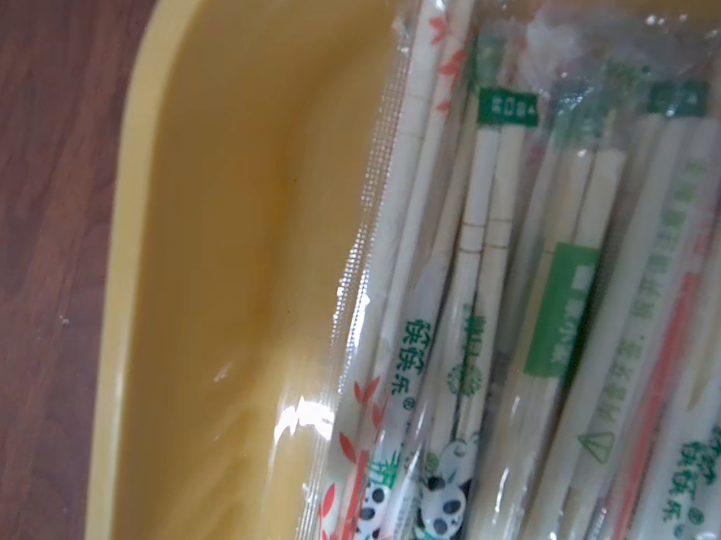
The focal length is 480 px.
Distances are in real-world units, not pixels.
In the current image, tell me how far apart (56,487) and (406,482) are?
4.92 inches

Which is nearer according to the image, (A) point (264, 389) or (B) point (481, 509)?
(B) point (481, 509)

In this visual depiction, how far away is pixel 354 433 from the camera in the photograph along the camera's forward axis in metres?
0.119

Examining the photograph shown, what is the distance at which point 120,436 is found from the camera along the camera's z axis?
0.277ft

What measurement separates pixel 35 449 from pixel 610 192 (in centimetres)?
18.7

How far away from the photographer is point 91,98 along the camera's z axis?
13.9 cm

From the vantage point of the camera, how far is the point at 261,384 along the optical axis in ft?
0.450

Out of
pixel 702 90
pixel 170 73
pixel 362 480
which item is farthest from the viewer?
pixel 362 480

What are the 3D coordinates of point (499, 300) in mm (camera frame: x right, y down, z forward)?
(31, 7, 108)

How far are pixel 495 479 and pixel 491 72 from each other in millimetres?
86

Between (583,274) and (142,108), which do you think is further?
(583,274)

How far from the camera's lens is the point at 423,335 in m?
0.113

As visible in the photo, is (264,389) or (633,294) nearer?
(633,294)

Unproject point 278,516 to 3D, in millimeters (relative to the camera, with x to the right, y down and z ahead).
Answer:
(-26, 73, 146)

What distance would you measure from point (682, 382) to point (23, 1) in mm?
195

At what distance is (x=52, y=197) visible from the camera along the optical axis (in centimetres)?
14.4

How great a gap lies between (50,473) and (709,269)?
0.199 metres

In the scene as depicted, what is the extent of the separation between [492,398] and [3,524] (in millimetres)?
177

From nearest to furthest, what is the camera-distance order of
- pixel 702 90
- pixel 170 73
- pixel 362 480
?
pixel 170 73, pixel 702 90, pixel 362 480

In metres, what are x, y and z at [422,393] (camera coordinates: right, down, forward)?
(0.015, 0.028, 0.115)

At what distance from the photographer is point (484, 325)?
0.109m

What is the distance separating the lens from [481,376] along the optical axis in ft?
0.360

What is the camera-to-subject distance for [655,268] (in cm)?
10.2
